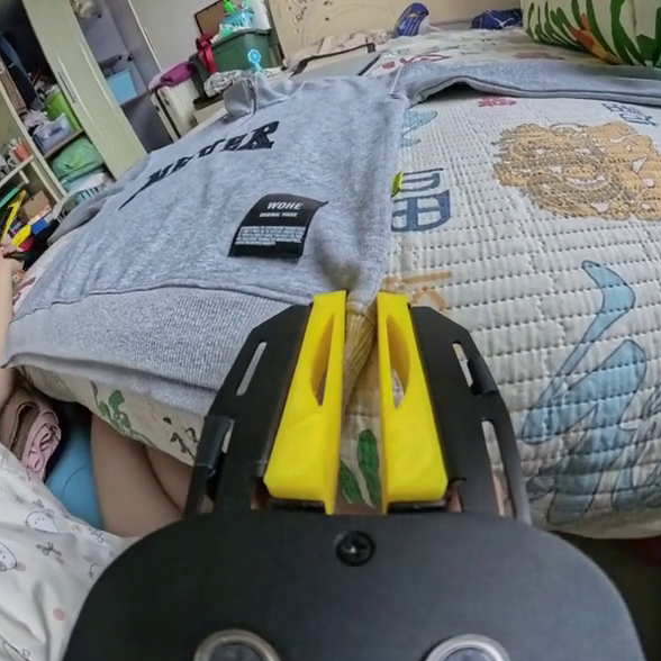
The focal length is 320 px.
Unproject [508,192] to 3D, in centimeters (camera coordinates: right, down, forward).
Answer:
(15.0, -11.5, 22.5)

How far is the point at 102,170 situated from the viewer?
223.7cm

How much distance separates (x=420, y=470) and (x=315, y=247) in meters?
0.205

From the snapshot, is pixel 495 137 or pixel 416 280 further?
pixel 495 137

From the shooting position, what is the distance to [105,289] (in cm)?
30.7

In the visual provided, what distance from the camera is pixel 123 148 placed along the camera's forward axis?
234.8 cm

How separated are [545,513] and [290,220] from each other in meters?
0.299

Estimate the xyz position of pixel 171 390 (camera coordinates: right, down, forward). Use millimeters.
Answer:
(-124, 48, 231)

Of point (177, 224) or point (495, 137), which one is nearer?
point (495, 137)

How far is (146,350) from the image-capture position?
23.4 centimetres

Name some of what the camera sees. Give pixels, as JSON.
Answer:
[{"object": "gray hoodie", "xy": [245, 207]}]

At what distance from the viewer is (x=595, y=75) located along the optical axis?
0.336 metres

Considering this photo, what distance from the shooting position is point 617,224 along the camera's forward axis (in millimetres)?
168

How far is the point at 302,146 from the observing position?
1.316 ft

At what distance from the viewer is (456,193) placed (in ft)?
0.809

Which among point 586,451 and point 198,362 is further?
point 198,362

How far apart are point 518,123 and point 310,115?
1.191 ft

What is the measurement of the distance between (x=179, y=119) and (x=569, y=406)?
10.022 feet
